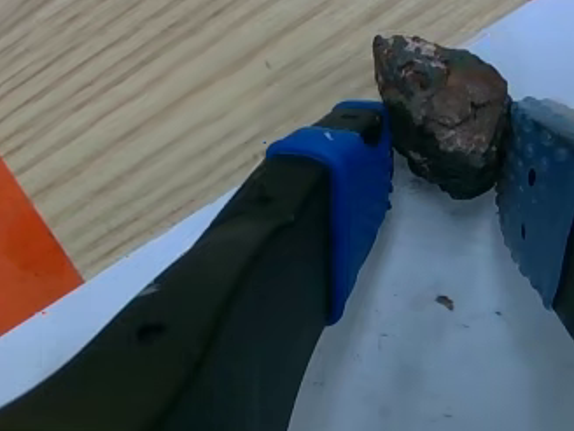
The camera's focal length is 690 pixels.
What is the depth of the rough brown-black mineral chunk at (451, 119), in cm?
13.1
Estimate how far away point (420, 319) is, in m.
0.126
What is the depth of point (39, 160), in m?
0.125
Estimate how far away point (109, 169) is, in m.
0.125
